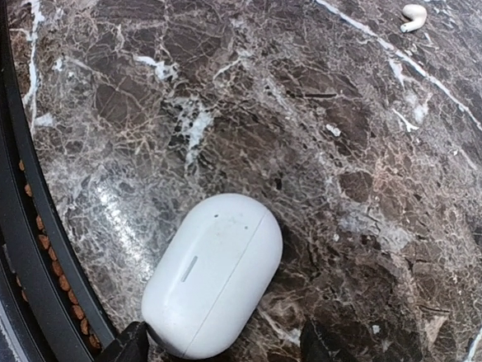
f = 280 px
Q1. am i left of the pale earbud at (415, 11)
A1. yes

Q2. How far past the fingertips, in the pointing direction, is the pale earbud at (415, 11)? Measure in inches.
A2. 4.5

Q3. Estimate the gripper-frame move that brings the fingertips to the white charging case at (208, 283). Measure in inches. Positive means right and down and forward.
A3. -0.2, -0.8, 0.3

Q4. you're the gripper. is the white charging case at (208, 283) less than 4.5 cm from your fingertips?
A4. yes

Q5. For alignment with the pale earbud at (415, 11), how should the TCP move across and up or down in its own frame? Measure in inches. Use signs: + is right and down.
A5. 5.2, -5.6

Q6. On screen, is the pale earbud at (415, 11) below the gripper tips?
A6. no

